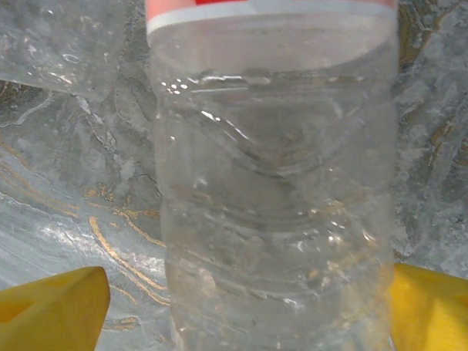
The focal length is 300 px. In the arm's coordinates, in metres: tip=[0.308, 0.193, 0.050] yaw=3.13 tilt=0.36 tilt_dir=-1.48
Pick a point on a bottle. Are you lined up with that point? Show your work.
Bottle: pixel (259, 194)
Spot straight below the gripper: (246, 244)
Error right in the picture: about 0.006 m
Error up in the picture: about 0.021 m
Picture right, in the arm's axes = (cos(yaw), sin(yaw)) = (cos(3.13), sin(3.13)) = (-1.000, 0.012)
Picture up, in the arm's axes = (-sin(yaw), cos(yaw)) = (-0.012, -1.000)
Move = error right * picture right + error up * picture up = 0.006 * (-1.000, 0.012) + 0.021 * (-0.012, -1.000) = (-0.006, -0.021) m
Goal = tip + move = (0.308, 0.193) + (-0.006, -0.021) = (0.302, 0.172) m
Length of the move = sqrt((-0.006)^2 + (-0.021)^2) = 0.022 m
Lined up (within 0.02 m)? 0.022 >= 0.02, so no
